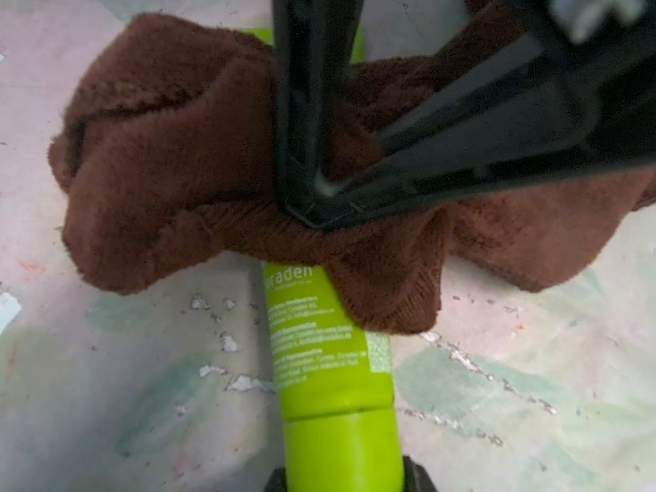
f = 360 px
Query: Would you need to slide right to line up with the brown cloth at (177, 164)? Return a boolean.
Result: false
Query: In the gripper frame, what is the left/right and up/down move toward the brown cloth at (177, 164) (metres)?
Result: It's 0.034 metres left and 0.072 metres up in the gripper's frame.
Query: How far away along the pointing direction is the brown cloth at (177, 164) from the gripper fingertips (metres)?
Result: The brown cloth at (177, 164) is 0.011 metres ahead.
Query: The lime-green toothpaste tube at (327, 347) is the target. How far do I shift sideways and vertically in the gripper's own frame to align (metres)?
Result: You'd move 0.005 metres left and 0.033 metres up.
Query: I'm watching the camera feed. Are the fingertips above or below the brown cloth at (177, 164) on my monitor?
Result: The fingertips appear below the brown cloth at (177, 164) in the frame.
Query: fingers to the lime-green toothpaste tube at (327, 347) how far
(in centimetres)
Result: Roughly 3.3 centimetres.
